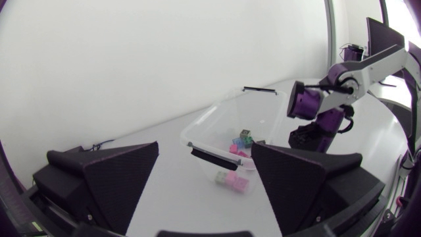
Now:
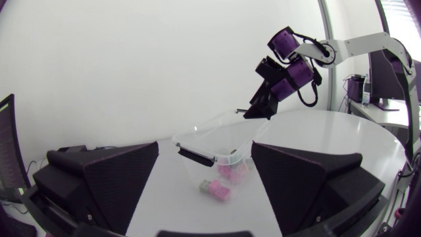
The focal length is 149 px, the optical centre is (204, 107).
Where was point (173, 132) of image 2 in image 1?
[172, 113]
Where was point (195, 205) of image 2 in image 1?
[214, 200]
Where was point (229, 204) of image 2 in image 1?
[248, 195]
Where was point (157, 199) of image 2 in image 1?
[172, 199]
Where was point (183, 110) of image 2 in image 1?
[179, 89]
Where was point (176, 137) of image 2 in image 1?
[186, 134]
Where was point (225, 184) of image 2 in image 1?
[242, 174]
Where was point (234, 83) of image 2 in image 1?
[232, 54]
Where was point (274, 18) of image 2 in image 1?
out of view
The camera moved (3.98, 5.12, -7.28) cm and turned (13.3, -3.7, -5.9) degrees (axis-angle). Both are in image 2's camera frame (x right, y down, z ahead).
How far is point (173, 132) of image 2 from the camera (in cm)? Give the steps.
Same point in image 1: (172, 113)
Lens distortion: small
With the camera's turn undone = (172, 113) rotated by (-13.3, 3.7, 5.9) degrees = (179, 145)
Disparity in y = 145 - 132 = 13 px
Pixels from centre = 145 - 107 = 38 px
Depth = (focal length * move down - pixels from centre * move ahead) / disparity = (149 * 5.12 - 38 * (-7.28)) / 13 = (762.88 - (-276.64)) / 13 = 1039.52 / 13 = 80.0 cm
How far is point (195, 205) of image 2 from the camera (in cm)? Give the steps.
Same point in image 1: (214, 200)
Lens distortion: too large to triangulate
Depth ≈ 34.3 cm
